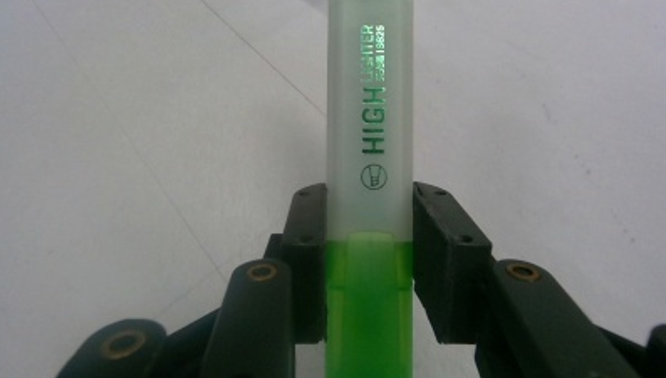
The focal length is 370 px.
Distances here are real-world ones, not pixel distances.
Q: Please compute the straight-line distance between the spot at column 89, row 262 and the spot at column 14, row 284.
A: About 3.8 centimeters
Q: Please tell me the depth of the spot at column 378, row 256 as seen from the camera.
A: About 8.1 centimeters
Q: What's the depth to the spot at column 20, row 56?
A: About 24.9 centimeters
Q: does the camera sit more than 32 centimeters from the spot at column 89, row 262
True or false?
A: False
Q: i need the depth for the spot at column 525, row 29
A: About 21.3 centimeters
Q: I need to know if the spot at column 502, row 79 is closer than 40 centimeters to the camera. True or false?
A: True
